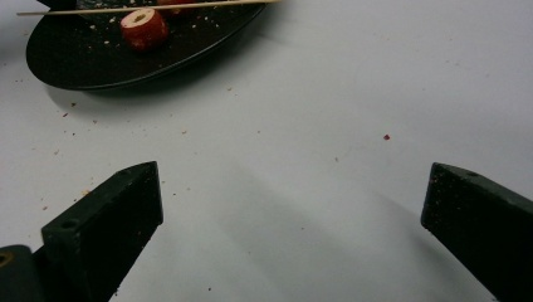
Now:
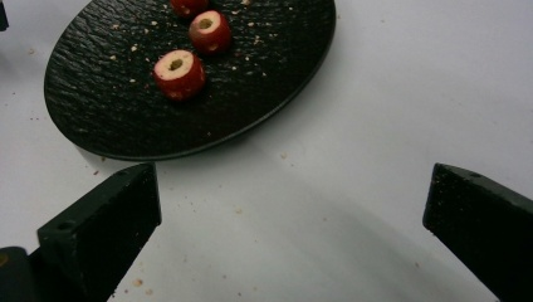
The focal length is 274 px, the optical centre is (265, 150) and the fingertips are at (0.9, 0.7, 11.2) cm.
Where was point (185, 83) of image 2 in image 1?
[145, 31]
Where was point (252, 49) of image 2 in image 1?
[211, 12]
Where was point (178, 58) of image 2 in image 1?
[142, 14]
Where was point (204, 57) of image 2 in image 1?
[170, 21]
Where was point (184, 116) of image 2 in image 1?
[144, 61]
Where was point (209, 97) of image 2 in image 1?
[168, 47]
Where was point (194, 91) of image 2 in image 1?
[155, 40]
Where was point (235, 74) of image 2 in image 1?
[194, 30]
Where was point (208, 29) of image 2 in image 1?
out of view
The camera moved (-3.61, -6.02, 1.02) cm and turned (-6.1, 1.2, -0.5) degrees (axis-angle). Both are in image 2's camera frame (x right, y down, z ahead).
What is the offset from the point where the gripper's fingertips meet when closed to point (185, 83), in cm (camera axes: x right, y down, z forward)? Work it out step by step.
Same point in image 1: (145, 31)
Lens distortion: small
Corrected for the turn = (145, 31) rotated by (6.1, -1.2, 0.5) degrees = (132, -8)
Disparity in y = -8 - 83 = -91 px
Pixels from centre = -8 - 150 = -158 px
Depth = (focal length × move down - pixels from centre × move ahead) / disparity = (274 × (-6.02) - (-158) × 1.02) / (-91) = (-1649.48 - (-161.16)) / (-91) = -1488.32 / (-91) = 16.4 cm
Right of the camera = (x - centre x) × depth / focal length = (185 - 265) × 16.4 / 274 = -4.8 cm
Down from the camera = (y - centre y) × depth / focal length = (83 - 150) × 16.4 / 274 = -4.0 cm
Offset = (right, down, depth) - fingertips = (-4.8, -4.0, 16.4) - (0.9, 0.7, 11.2) = (-5.7, -4.7, 5.2) cm
Between the fingers? no
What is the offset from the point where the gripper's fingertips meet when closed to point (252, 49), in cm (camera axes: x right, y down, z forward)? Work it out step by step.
Same point in image 1: (211, 12)
Lens distortion: small
Corrected for the turn = (211, 12) rotated by (6.1, -1.2, 0.5) degrees = (203, -28)
Disparity in y = -28 - 49 = -77 px
Pixels from centre = -28 - 150 = -178 px
Depth = (focal length × move down - pixels from centre × move ahead) / disparity = (274 × (-6.02) - (-178) × 1.02) / (-77) = (-1649.48 - (-181.56)) / (-77) = -1467.92 / (-77) = 19.1 cm
Right of the camera = (x - centre x) × depth / focal length = (252 - 265) × 19.1 / 274 = -0.9 cm
Down from the camera = (y - centre y) × depth / focal length = (49 - 150) × 19.1 / 274 = -7.0 cm
Offset = (right, down, depth) - fingertips = (-0.9, -7.0, 19.1) - (0.9, 0.7, 11.2) = (-1.8, -7.7, 7.9) cm
Between the fingers? no
